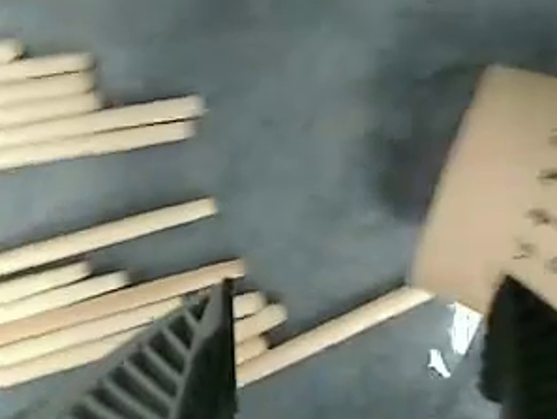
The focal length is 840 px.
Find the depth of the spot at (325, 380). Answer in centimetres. Roughly 23.6cm.
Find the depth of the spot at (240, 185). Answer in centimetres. Roughly 22.9cm.
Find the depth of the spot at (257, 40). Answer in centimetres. Roughly 22.1cm.
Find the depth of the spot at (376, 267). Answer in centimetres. Roughly 22.9cm.
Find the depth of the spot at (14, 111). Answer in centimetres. Roughly 22.9cm.
